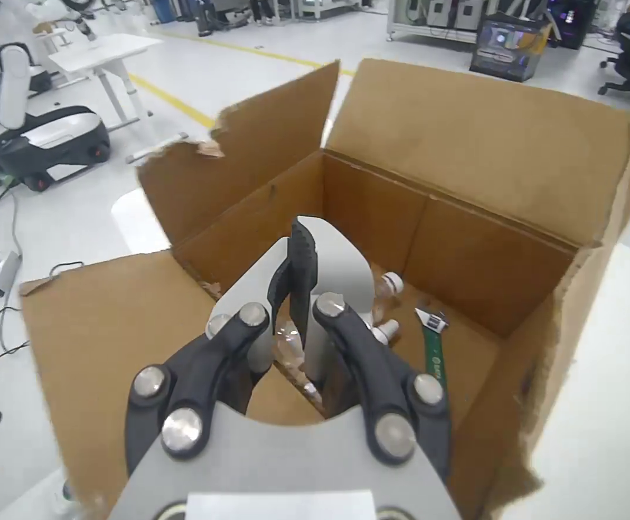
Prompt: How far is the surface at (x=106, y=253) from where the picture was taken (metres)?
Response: About 1.259 metres.

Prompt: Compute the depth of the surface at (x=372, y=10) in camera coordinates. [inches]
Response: It's roughly 157.9 inches from the lens.

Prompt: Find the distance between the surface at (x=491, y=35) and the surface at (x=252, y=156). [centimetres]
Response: Somewhere around 287.1 centimetres.

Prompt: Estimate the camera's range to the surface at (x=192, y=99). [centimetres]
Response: 243.2 centimetres from the camera.

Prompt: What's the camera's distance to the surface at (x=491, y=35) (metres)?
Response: I'd say 2.096 metres.

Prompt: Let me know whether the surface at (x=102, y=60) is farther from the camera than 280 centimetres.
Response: No.

